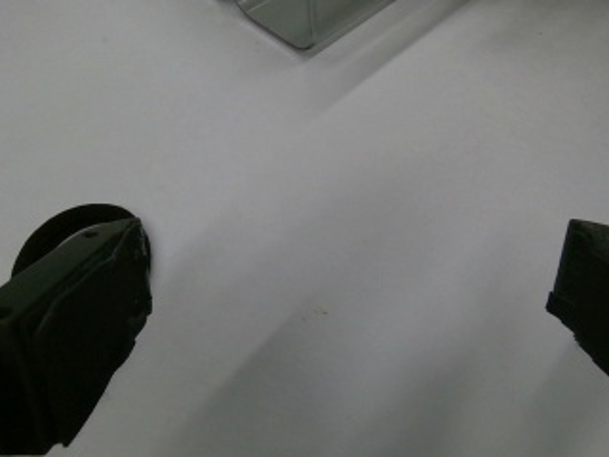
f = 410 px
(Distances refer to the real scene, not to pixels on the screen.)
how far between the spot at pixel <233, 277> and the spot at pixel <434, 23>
About 0.152 meters, straight-line.
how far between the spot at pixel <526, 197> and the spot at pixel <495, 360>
About 0.061 meters, straight-line.
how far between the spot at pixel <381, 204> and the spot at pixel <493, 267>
About 0.043 meters, straight-line.
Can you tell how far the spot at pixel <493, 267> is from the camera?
Depth: 0.133 meters.
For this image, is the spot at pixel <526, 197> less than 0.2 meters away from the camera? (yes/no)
yes
